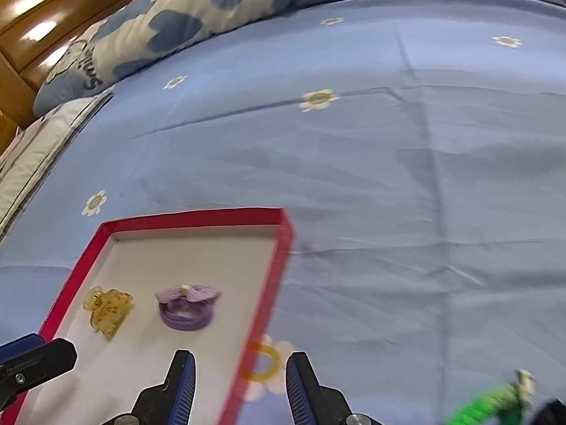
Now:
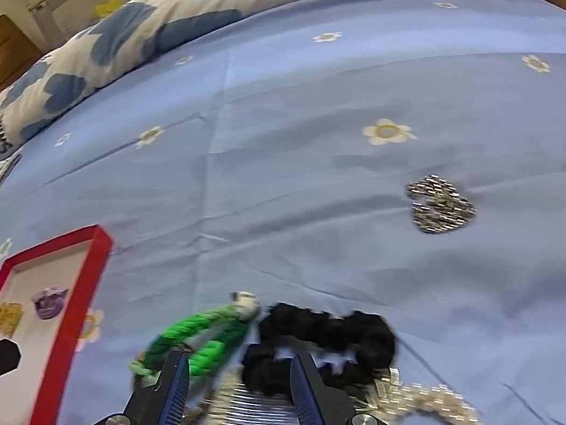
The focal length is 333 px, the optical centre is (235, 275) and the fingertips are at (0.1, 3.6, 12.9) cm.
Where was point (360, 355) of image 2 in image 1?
out of view
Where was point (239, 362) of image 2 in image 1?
out of view
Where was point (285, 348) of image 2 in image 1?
out of view
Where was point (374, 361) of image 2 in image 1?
out of view
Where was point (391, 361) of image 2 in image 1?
out of view
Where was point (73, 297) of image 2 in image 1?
[257, 316]
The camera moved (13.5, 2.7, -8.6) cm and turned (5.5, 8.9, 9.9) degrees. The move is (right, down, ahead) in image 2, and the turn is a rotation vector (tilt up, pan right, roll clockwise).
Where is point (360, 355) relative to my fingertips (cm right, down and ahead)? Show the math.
Same point in image 1: out of view, so can't triangulate
Estimated depth ≈ 15.8 cm
Right of the camera ≈ 6.4 cm
Down from the camera ≈ 4.1 cm
From the fingertips = (right, down, depth) − fingertips = (6.4, 4.1, 15.8) − (0.1, 3.6, 12.9) = (6.3, 0.5, 2.9) cm
Would closing now pinch that exact spot? no
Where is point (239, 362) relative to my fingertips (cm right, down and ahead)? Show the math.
Same point in image 1: out of view, so can't triangulate
Estimated depth ≈ 20.2 cm
Right of the camera = (x − centre x) × depth / focal length = (239 − 235) × 20.2 / 333 = 0.2 cm
Down from the camera = (y − centre y) × depth / focal length = (362 − 275) × 20.2 / 333 = 5.3 cm
From the fingertips = (right, down, depth) − fingertips = (0.2, 5.3, 20.2) − (0.1, 3.6, 12.9) = (0.1, 1.7, 7.3) cm
Would closing now pinch that exact spot? no
